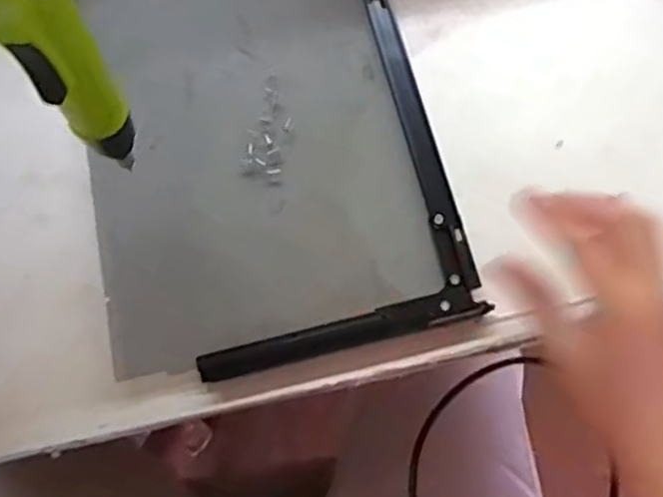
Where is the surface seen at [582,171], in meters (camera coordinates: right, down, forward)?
(0.180, -0.057, 0.492)

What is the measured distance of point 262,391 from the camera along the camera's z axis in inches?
18.32

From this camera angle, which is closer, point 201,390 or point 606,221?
point 606,221

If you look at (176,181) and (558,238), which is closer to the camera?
(558,238)

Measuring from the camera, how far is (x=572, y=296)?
0.384m

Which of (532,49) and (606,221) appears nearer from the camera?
(606,221)

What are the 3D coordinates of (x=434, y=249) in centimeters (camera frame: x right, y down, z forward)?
(7.1, 0.0, 47.4)

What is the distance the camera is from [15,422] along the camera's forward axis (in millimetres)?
460

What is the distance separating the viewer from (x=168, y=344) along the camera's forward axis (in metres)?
0.466

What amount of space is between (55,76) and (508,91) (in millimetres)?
332

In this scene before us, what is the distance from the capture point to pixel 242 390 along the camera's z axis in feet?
1.527

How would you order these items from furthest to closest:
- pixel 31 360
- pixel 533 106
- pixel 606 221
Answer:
pixel 533 106, pixel 31 360, pixel 606 221

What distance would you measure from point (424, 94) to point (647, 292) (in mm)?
209

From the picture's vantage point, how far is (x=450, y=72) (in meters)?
0.508

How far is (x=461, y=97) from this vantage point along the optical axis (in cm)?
50.3

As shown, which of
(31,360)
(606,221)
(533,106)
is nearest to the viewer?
(606,221)

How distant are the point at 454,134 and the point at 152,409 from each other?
27.8cm

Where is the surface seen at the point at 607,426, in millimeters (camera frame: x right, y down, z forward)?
(145, 91, 378)

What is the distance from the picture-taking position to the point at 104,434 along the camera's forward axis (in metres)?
0.462

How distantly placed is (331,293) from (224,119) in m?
0.152

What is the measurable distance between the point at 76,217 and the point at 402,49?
0.886ft

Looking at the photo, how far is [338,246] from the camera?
48.5 centimetres

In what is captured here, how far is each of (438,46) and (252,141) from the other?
0.162 meters
